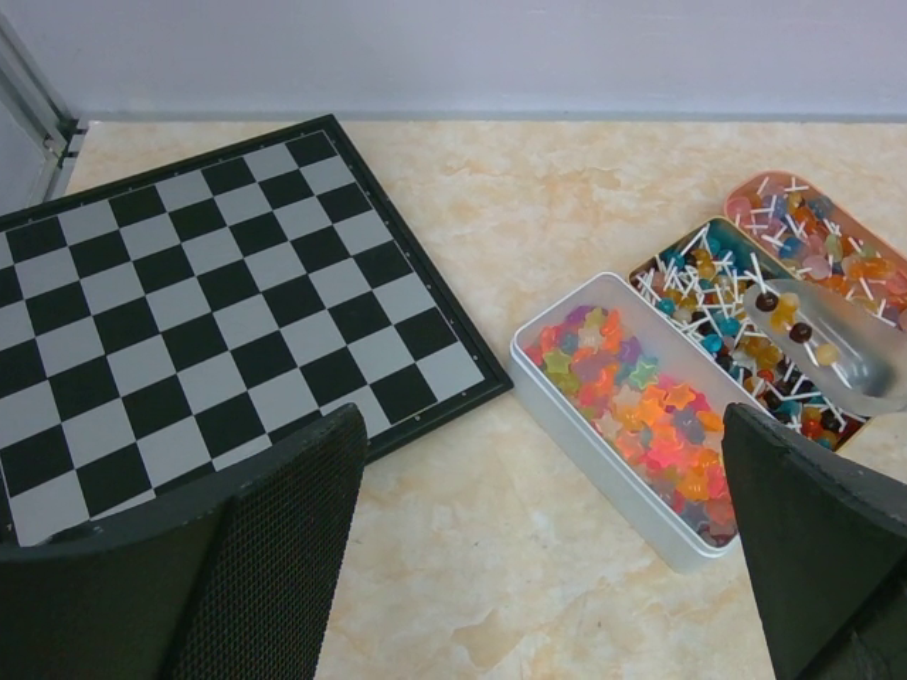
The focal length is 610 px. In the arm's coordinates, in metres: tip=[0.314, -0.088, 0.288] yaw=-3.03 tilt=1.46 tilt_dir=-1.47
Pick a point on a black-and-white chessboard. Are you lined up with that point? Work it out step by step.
Black-and-white chessboard: at (206, 301)
Spot straight below the gripper: (499, 616)
Error right in the picture: about -0.222 m
Error up in the picture: about 0.202 m
Picture right, in the arm's axes = (cos(yaw), sin(yaw)) = (cos(-3.03), sin(-3.03)) = (-0.994, -0.111)
Picture up, in the arm's axes = (-sin(yaw), cos(yaw)) = (0.111, -0.994)
Move = error right * picture right + error up * picture up = -0.222 * (-0.994, -0.111) + 0.202 * (0.111, -0.994) = (0.243, -0.176) m
Goal = tip + move = (0.314, -0.088) + (0.243, -0.176) = (0.557, -0.264) m
Distance to move = sqrt(0.243^2 + (-0.176)^2) = 0.300 m
Lined up (within 0.02 m)? 0.300 >= 0.02, so no
